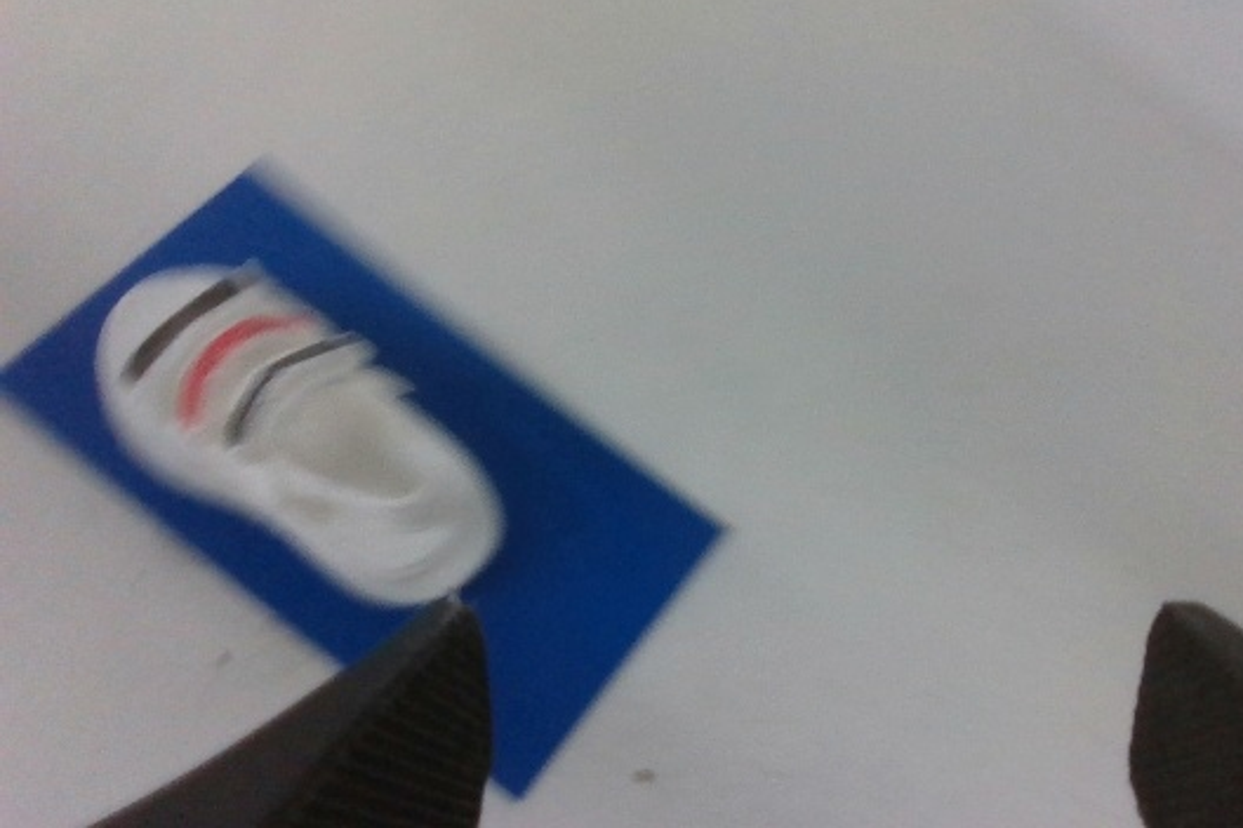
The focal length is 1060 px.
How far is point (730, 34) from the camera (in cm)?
41.8
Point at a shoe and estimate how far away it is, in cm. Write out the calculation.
Position in the image: (260, 415)
Edge pixels: (114, 310), (484, 561)
Apparent size = √((484 − 114)² + (561 − 310)²) = 447 px
Real size ≈ 13.1 cm
Depth = focal length × real size / apparent size = 1060 × 13.1 / 447 = 31.1 cm
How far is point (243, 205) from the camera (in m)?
0.35
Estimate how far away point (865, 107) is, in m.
0.42
